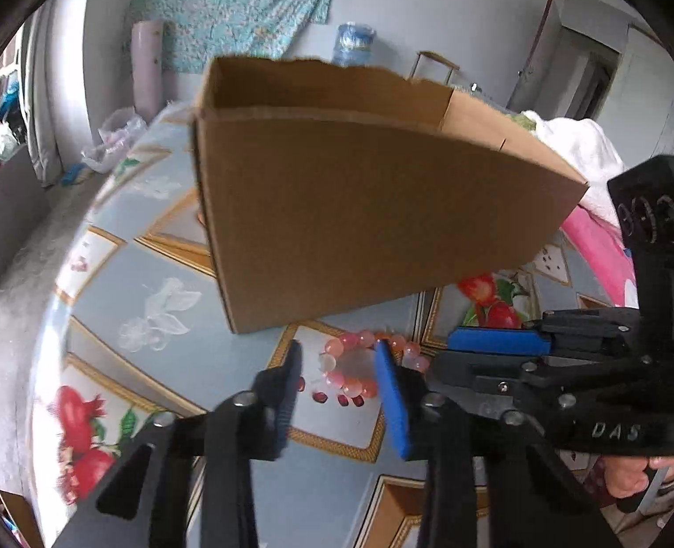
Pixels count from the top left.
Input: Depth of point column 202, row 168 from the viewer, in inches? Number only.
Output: 2.5
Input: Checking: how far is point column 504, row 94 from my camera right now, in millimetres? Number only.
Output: 1747
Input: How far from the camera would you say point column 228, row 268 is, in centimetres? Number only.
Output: 9.5
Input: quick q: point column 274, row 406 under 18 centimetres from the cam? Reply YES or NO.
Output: YES
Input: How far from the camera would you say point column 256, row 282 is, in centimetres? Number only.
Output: 10.8
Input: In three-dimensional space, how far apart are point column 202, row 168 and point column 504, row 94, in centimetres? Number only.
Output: 285.1
